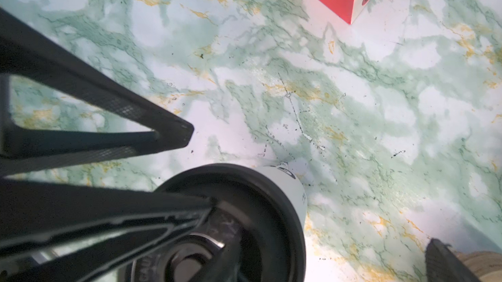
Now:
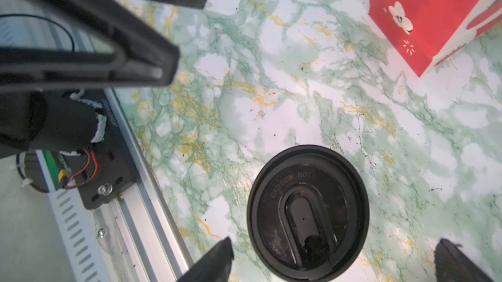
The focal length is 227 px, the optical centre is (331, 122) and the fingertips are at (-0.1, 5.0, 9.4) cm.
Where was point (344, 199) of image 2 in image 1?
[257, 245]
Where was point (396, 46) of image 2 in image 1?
out of view
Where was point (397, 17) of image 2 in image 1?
out of view
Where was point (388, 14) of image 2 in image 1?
out of view
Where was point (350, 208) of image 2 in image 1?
[268, 255]
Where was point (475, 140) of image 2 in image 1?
[430, 82]
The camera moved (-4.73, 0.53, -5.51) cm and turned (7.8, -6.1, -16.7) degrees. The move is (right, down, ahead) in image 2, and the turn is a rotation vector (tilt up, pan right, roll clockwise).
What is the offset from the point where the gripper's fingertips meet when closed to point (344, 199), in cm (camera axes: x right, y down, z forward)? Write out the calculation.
In image 1: (257, 245)
Lens distortion: small
Corrected for the turn = (257, 245) rotated by (-7.8, 6.1, 16.7) degrees = (240, 257)
Parallax in x = 240 - 344 = -104 px
Pixels from centre = 240 - 331 = -91 px
Depth = (focal length * move right - pixels from centre * move ahead) / parallax = (227 * (-4.73) - (-91) * (-5.51)) / (-104) = (-1073.71 - 501.41) / (-104) = -1575.12 / (-104) = 15.1 cm
Right of the camera ≈ 0.8 cm
Down from the camera ≈ 4.8 cm
From the fingertips = (right, down, depth) - fingertips = (0.8, 4.8, 15.1) - (-0.1, 5.0, 9.4) = (0.9, -0.2, 5.7) cm
Would the fingertips close on that exact spot? no
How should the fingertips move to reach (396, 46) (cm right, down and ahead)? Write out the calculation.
In image 1: out of view, so can't triangulate
Estimated depth ≈ 28.7 cm
Right of the camera ≈ 8.2 cm
Down from the camera ≈ -9.1 cm
From the fingertips = (right, down, depth) - fingertips = (8.2, -9.1, 28.7) - (-0.1, 5.0, 9.4) = (8.3, -14.1, 19.3) cm
Would the fingertips close on that exact spot? no
